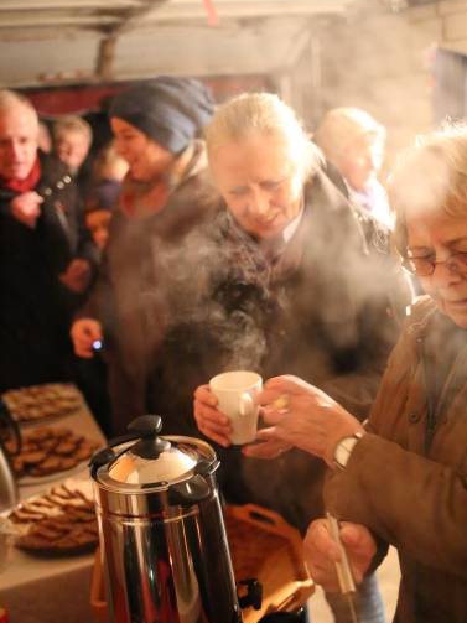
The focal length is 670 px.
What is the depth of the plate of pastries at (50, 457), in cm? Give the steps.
Edge pixels: (10, 468), (102, 444)
True span ≈ 29.0 cm
Span in pixels = sqrt((102 - 10)^2 + (468 - 444)^2) = 95 px
Depth = focal length * true span / span in pixels = 670 * 29.0 / 95 = 204.5 cm
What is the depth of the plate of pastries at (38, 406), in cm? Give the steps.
Edge pixels: (7, 410), (82, 395)
True span ≈ 29.2 cm
Span in pixels = sqrt((82 - 7)^2 + (410 - 395)^2) = 76 px
Depth = focal length * true span / span in pixels = 670 * 29.2 / 76 = 257.4 cm
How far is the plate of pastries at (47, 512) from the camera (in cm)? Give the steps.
Edge pixels: (7, 518), (97, 518)
True span ≈ 21.8 cm
Span in pixels = 97 - 7 = 90 px
Depth = focal length * true span / span in pixels = 670 * 21.8 / 90 = 162.3 cm
